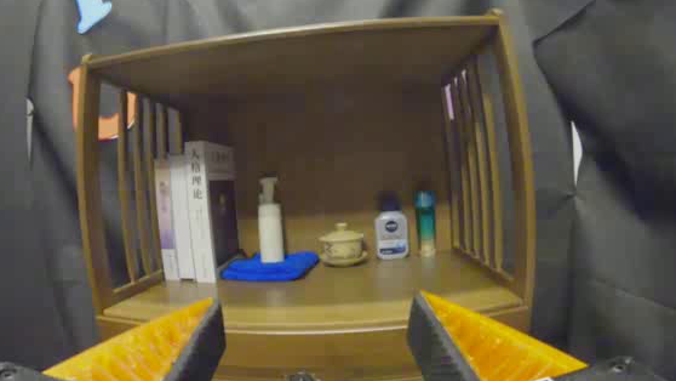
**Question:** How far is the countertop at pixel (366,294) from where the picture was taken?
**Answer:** 546 millimetres

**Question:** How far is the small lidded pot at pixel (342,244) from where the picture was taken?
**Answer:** 690 millimetres

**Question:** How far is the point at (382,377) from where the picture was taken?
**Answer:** 419 millimetres

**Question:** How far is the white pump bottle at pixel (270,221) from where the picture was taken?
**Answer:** 729 millimetres

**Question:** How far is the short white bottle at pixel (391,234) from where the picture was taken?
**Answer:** 727 millimetres

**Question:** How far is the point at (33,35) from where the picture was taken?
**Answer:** 1031 millimetres

